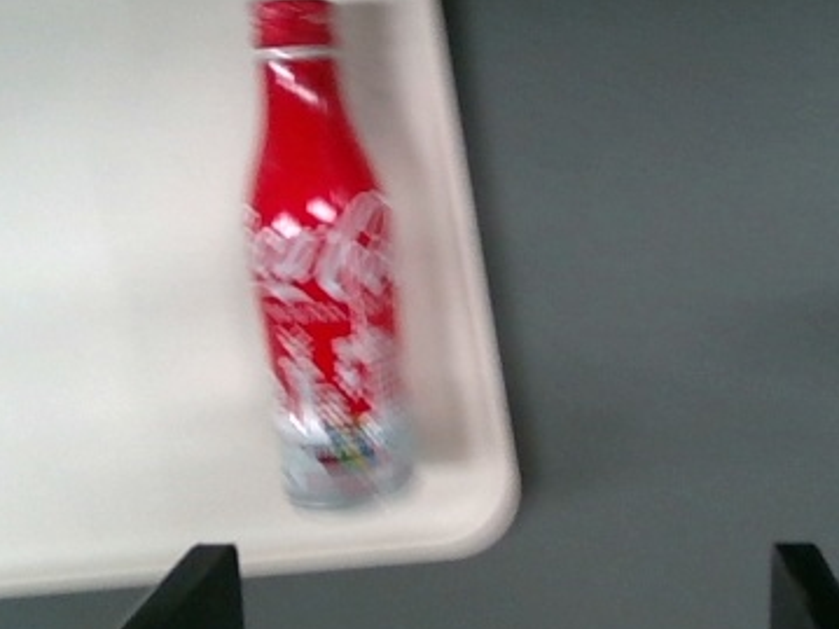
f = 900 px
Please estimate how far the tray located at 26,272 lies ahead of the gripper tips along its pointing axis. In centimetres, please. Around 21.8 centimetres forward.
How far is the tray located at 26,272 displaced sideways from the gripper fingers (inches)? About 8.2 inches to the left.
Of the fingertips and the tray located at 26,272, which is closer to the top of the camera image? The tray located at 26,272 is closer to the top edge than the fingertips.
